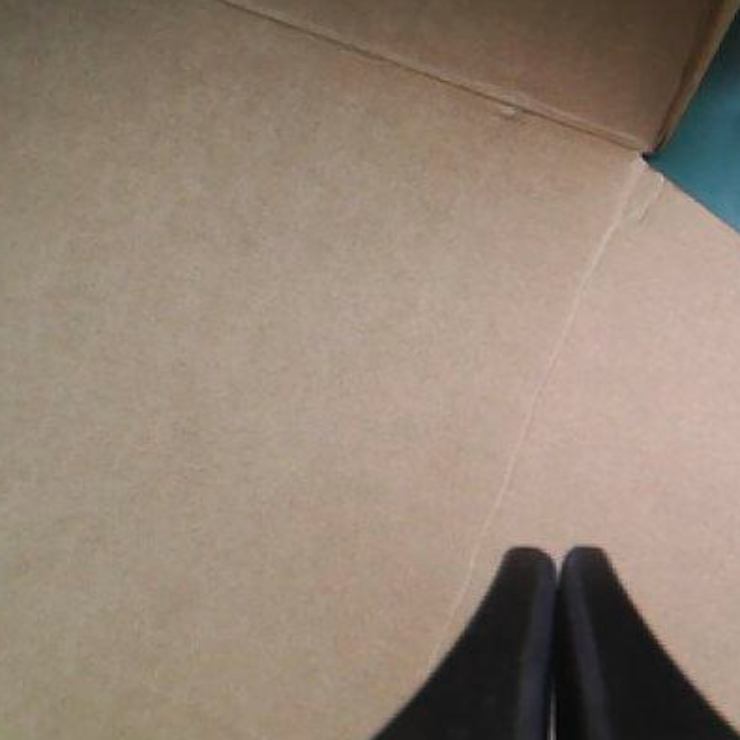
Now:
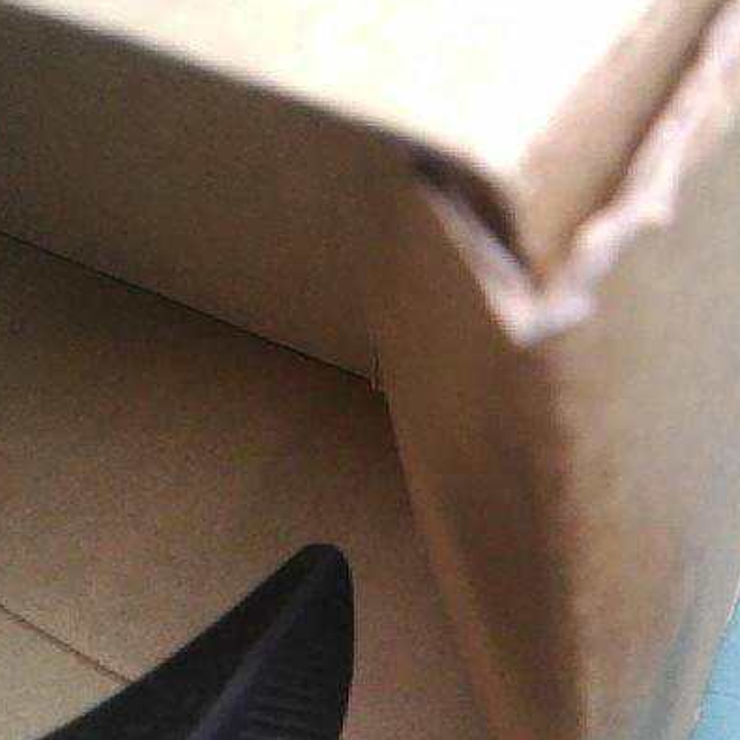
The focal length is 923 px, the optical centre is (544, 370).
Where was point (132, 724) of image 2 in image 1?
on the gripper
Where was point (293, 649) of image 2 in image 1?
on the gripper
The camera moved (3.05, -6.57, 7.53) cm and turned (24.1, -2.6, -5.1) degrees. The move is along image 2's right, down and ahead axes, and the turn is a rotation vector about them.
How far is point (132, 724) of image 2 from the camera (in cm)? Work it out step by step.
Match in image 1: it moves with the camera, so can't triangulate
Depth by eye ≈ 7.7 cm
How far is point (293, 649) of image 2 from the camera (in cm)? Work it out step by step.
Match in image 1: it moves with the camera, so can't triangulate
Depth by eye ≈ 9.7 cm
